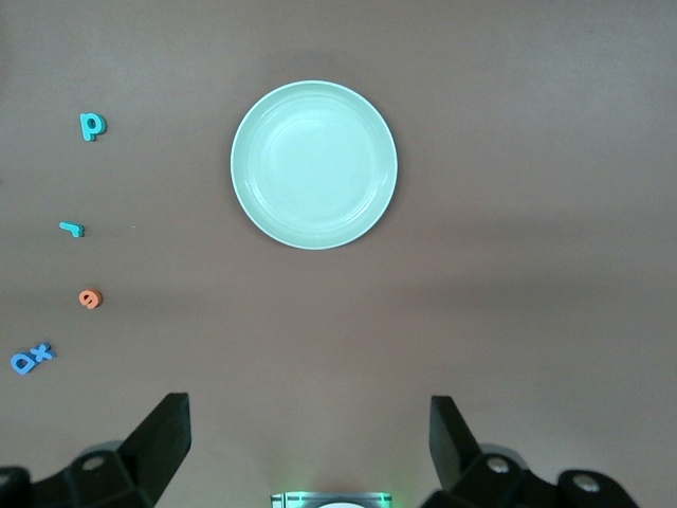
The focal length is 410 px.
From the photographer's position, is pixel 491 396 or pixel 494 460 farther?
pixel 491 396

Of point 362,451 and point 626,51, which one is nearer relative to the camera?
point 626,51

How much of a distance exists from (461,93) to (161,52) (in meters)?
0.357

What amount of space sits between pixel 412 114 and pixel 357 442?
0.485m

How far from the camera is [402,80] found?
0.483 m

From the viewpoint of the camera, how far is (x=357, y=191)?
20.28 inches

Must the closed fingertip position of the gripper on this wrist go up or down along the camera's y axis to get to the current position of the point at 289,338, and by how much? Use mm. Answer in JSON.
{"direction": "down", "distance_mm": 57}

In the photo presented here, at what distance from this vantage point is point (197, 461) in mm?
645

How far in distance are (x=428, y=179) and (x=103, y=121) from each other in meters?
0.407

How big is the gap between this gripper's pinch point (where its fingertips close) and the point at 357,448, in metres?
0.530

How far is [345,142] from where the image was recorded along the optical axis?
499 millimetres

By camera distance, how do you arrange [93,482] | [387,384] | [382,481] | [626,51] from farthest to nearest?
[382,481] > [387,384] > [626,51] > [93,482]

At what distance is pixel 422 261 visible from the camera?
0.547 metres

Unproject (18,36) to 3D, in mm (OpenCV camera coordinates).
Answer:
(-373, -253, 471)

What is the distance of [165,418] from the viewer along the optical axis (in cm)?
12.9

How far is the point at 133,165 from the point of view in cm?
51.2

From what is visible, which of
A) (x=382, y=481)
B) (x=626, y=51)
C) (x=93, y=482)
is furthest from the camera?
(x=382, y=481)

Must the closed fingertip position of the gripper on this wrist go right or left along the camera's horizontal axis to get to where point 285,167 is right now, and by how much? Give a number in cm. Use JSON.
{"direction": "left", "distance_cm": 5.9}

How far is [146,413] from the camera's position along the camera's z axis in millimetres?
619

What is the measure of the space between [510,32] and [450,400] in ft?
1.566

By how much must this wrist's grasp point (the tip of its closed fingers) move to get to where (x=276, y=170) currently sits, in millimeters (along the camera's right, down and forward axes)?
(-69, -165, 345)

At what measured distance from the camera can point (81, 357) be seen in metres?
0.592

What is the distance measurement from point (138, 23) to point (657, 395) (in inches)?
33.92

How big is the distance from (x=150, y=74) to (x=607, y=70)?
541 mm

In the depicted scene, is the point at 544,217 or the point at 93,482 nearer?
the point at 93,482

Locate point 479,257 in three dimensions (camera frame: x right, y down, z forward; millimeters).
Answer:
(184, 3, 545)

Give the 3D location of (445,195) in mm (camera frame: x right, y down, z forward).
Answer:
(133, -77, 521)
